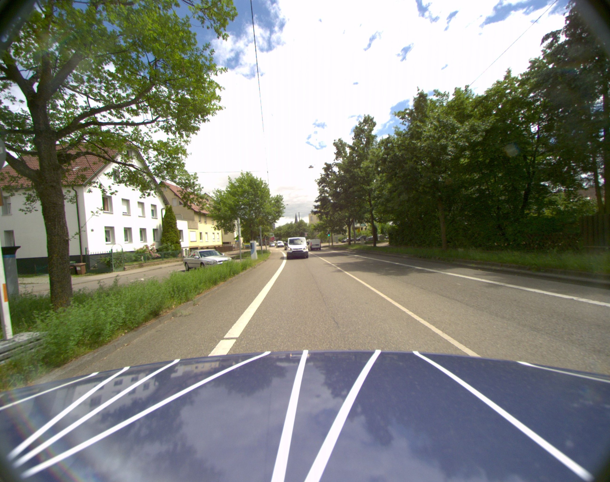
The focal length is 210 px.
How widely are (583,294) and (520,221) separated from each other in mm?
7868

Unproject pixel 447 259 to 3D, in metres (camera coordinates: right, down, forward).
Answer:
(7.60, 0.87, 11.53)

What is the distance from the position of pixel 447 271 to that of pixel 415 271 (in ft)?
4.23

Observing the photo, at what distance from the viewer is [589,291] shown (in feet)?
18.9

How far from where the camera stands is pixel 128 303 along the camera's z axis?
4490 mm

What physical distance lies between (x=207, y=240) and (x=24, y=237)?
2108cm

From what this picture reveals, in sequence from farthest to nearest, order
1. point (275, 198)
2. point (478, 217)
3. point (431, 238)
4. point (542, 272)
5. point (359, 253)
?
point (275, 198)
point (359, 253)
point (431, 238)
point (478, 217)
point (542, 272)

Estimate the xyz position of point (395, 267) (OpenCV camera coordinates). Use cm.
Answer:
(500, 137, 1195)

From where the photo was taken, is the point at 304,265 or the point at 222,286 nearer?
the point at 222,286

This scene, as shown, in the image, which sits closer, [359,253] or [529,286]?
[529,286]

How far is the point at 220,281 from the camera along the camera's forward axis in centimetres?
806

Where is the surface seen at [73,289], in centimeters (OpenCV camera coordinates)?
(-1284, 252, 1183)

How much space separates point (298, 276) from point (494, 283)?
731cm

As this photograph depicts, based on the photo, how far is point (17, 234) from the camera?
18.3 metres

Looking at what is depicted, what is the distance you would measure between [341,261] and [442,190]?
8037mm

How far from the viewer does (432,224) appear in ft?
64.5

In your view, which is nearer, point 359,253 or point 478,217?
point 478,217

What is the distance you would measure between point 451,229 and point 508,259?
829 cm

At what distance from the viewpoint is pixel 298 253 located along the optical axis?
19064 mm

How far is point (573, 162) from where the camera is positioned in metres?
7.99

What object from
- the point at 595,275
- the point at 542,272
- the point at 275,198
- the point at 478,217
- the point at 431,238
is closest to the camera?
the point at 595,275

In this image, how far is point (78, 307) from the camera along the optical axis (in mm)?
4586

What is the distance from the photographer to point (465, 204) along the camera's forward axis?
16.0 m
